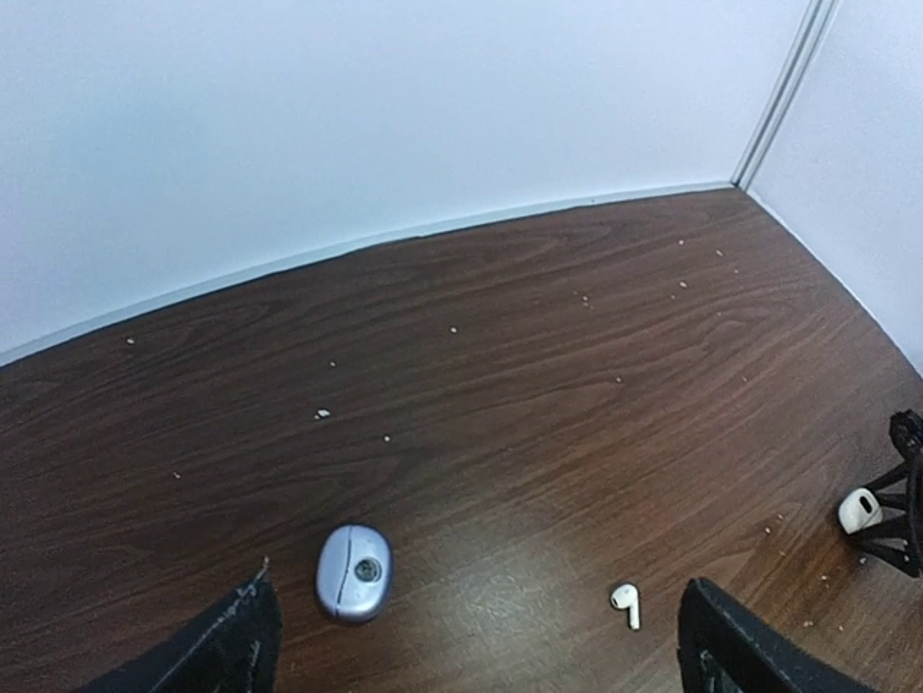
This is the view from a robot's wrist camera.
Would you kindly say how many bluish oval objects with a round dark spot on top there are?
Just one

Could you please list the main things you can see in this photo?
I can see a bluish oval case, a white earbud, a small white object by a black claw-like thing, dark gripper fingers, small pale specks, a brown wood-grain surface and pale walls.

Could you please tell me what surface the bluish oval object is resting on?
On the dark wooden surface

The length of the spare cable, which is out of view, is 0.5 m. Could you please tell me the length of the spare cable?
The spare cable is 0.5 m long.

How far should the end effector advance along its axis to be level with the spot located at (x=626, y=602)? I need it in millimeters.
roughly 142 millimeters

